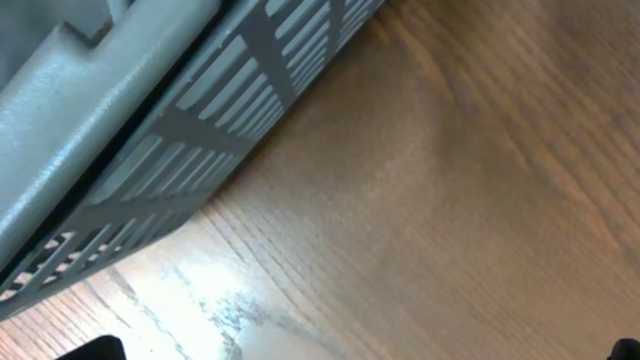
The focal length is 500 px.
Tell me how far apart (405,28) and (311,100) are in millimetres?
84

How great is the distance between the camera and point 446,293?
34.0 cm

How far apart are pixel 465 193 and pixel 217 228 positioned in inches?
6.84

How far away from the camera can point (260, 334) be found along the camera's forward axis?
1.139 feet

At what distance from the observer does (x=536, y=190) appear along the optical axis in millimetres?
339

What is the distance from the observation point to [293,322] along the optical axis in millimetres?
346

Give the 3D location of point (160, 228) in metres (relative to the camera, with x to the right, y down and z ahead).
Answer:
(-0.083, 0.026, 0.270)

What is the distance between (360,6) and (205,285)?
21.3 cm

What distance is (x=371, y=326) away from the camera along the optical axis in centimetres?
34.2

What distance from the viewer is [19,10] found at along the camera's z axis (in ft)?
1.15

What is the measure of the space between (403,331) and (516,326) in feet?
0.26

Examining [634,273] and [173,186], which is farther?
[634,273]

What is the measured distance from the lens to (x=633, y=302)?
1.085ft

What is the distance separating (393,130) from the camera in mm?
348

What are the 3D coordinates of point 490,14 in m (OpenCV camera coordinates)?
(0.121, -0.117, 0.347)

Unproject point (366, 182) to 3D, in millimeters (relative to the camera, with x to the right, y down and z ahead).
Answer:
(33, 2, 347)

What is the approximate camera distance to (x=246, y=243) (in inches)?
13.80

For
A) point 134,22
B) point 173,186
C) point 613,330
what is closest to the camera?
point 134,22

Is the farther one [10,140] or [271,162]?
[271,162]

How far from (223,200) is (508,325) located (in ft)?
0.71

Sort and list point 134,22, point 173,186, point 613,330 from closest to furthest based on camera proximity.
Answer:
point 134,22 < point 173,186 < point 613,330

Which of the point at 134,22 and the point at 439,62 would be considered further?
the point at 439,62

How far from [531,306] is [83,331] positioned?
31.1cm
